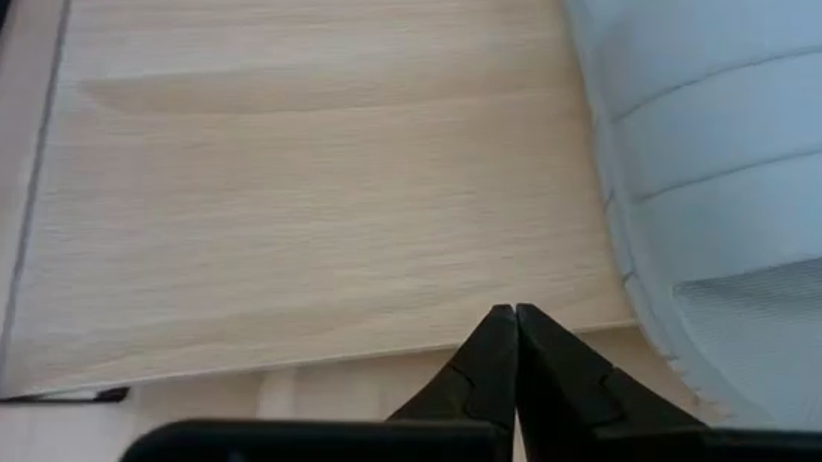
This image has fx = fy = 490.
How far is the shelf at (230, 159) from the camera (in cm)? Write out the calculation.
Actual span ≈ 20.8 cm
Edge pixels: (38, 181), (586, 120)
Apparent span = √((586 - 38)² + (181 - 120)²) = 551 px
Distance from the camera = focal length · actual span / apparent span = 490 · 20.8 / 551 = 18.5 cm
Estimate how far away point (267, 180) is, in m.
0.180
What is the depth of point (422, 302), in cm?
16.6
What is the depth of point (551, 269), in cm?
17.1
